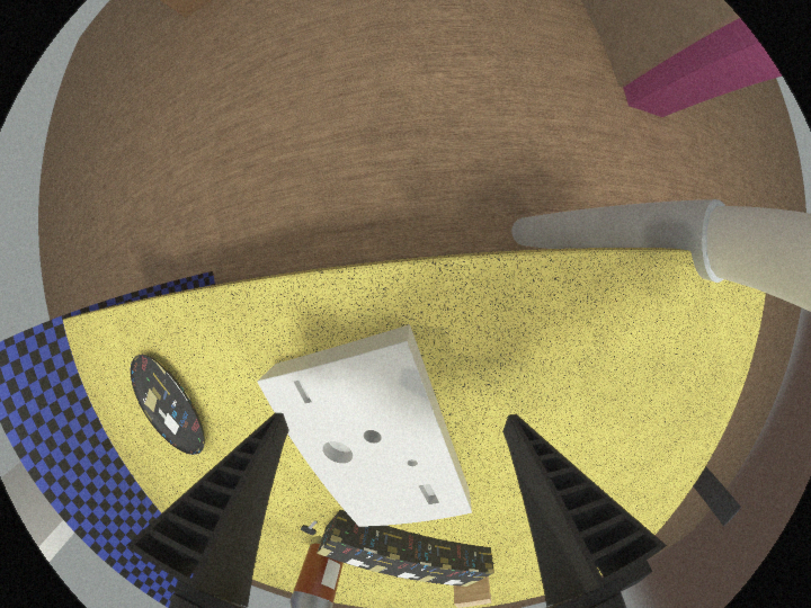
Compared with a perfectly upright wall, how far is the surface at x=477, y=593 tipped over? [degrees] ~1°
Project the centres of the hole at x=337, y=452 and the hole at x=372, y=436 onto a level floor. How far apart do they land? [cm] ~3.9 cm
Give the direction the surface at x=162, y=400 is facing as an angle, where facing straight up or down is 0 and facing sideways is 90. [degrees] ~0°
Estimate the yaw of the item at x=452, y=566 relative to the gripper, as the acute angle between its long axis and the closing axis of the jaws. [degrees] ~26°
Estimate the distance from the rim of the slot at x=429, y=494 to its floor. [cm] ~1.2 cm
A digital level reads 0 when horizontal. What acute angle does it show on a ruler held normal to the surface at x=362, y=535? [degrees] ~0°
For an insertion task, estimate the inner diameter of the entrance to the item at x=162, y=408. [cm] ~15.5 cm
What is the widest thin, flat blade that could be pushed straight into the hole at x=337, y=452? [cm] ~2.7 cm
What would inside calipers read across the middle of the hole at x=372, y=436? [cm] ~1.5 cm
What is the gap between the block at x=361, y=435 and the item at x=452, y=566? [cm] ~3.1 cm
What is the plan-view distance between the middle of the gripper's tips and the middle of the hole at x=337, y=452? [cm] ~10.3 cm
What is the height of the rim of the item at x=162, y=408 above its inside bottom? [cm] ~1.2 cm
